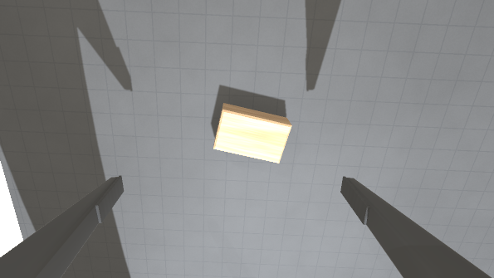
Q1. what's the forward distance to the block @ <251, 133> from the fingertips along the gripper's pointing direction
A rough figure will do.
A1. ~37 mm.

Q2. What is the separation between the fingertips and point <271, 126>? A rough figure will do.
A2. ~48 mm.

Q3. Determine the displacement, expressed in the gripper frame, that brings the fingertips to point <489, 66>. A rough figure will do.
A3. 160 mm right, 51 mm up, 55 mm forward.

